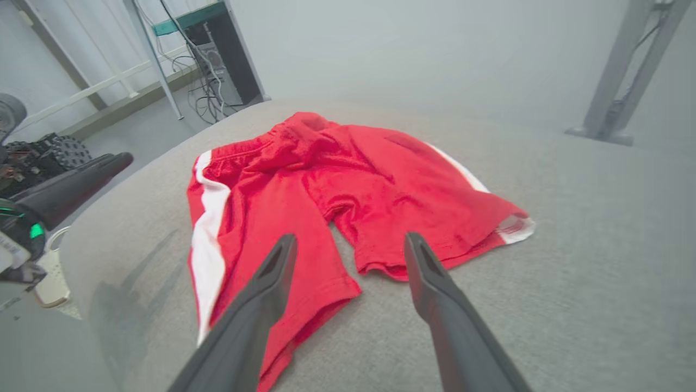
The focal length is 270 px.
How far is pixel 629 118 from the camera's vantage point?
470mm

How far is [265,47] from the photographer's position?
843 millimetres

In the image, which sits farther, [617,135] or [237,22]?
[237,22]

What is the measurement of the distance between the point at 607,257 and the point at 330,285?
0.677ft

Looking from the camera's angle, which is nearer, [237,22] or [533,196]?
[533,196]

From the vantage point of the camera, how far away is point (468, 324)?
0.067 metres

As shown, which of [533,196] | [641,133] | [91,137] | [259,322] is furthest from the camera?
[91,137]

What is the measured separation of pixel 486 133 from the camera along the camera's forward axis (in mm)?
363

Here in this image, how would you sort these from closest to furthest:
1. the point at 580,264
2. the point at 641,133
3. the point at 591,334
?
the point at 591,334, the point at 580,264, the point at 641,133

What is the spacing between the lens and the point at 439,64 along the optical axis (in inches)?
23.48

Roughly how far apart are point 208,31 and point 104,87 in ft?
3.605

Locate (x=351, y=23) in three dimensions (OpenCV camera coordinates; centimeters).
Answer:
(1.1, -41.6, 64.7)

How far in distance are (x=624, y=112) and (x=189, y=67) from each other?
220.9 centimetres

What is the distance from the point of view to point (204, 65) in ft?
4.224

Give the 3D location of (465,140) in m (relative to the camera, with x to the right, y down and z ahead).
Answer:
(0.156, -0.071, 0.353)

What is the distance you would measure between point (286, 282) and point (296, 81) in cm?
88.8

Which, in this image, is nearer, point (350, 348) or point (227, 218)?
point (350, 348)

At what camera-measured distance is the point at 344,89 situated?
30.96 inches

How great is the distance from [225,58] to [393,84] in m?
1.038

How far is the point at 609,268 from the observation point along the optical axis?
0.611ft

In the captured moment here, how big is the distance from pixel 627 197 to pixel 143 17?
1.679 meters

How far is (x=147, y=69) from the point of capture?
1.810 meters

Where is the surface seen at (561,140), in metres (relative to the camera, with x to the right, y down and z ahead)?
(0.267, -0.067, 0.327)
